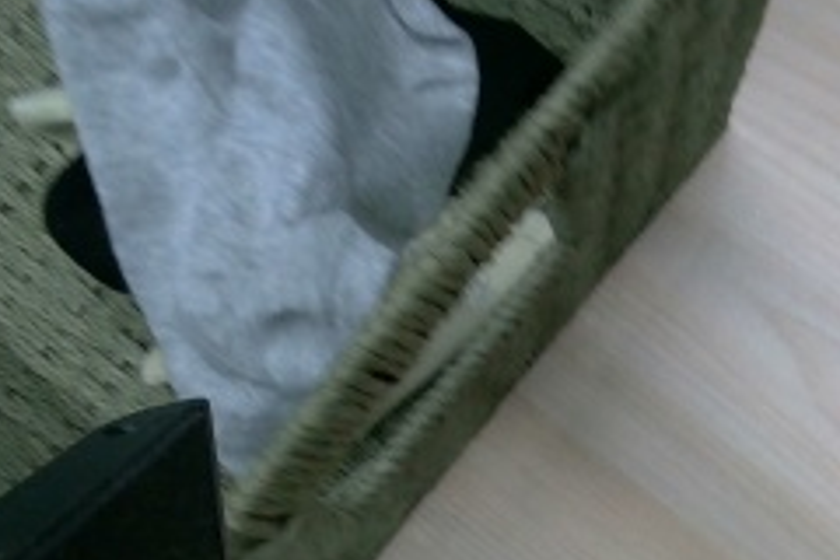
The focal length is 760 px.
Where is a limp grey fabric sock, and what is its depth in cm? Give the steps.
Pixel: (274, 89)
Opposite edges: (111, 227), (472, 115)
Span in the image = √((472 - 111)² + (227 - 115)²) = 378 px
Physical span ≈ 11.0 cm
Depth = focal length × physical span / span in the image = 760 × 11.0 / 378 = 22.1 cm
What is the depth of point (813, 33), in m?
0.256
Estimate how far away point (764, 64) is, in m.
0.257
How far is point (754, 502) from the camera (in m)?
0.233
